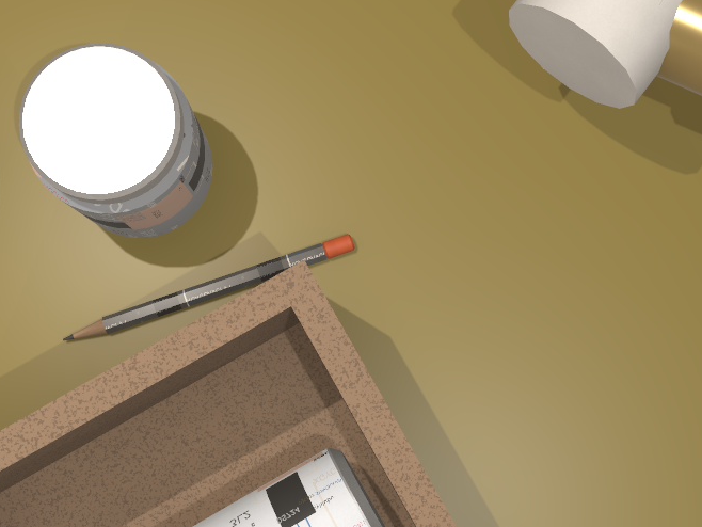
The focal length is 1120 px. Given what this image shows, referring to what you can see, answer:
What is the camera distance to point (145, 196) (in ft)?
1.513

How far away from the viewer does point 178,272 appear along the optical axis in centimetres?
54.5

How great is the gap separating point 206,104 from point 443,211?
128 mm

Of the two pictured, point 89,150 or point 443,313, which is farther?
point 443,313

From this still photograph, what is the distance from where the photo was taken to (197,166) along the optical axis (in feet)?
1.623

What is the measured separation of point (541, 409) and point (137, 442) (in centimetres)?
19.4

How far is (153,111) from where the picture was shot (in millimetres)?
447

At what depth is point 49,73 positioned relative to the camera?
1.470 feet

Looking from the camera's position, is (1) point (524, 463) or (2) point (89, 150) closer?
(2) point (89, 150)

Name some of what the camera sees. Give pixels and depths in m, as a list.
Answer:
- jar (115, 140): 0.446 m
- pencil (216, 287): 0.537 m

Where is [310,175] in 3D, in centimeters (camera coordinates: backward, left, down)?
(-55.2, 2.0, -4.3)

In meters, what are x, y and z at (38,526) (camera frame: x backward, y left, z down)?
(-0.529, 0.146, 0.123)

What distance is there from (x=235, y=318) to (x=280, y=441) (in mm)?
129

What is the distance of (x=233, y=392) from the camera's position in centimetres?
53.7

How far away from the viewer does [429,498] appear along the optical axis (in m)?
0.418

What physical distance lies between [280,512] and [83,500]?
4.38 inches

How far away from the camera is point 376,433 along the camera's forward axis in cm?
42.0
